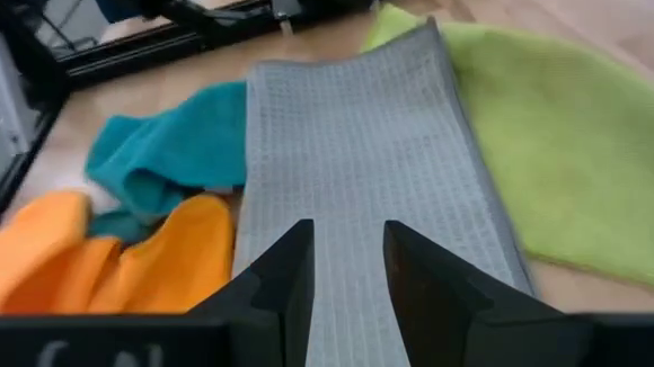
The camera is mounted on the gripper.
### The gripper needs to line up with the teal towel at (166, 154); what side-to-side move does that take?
Left by 12.5 centimeters

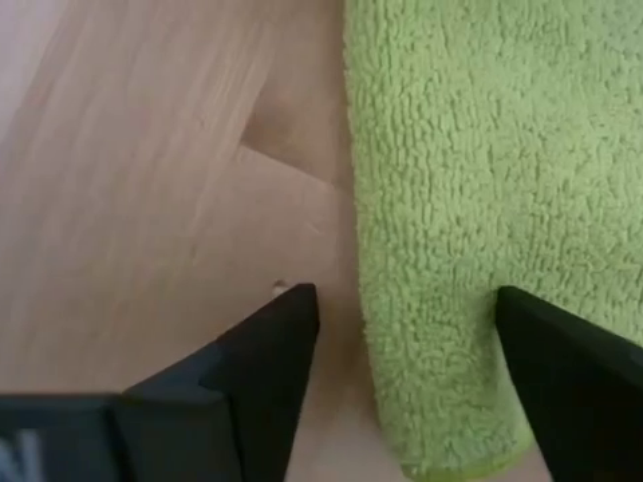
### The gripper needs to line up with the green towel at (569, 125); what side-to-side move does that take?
Right by 4.5 centimeters

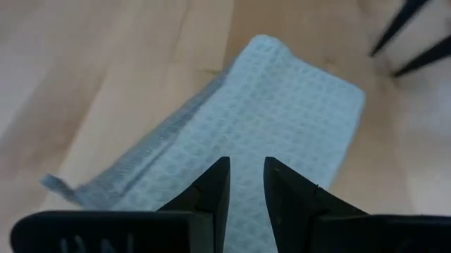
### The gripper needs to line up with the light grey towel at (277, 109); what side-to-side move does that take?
Right by 2.5 centimeters

